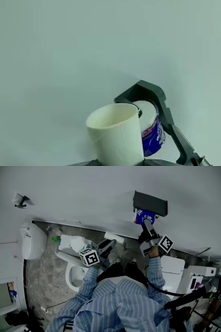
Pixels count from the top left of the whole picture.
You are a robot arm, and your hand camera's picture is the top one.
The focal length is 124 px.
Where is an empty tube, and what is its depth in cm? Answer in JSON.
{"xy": [117, 141], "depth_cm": 9.7}
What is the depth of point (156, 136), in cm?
25.6
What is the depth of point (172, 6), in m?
0.309
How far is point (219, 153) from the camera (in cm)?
90.7
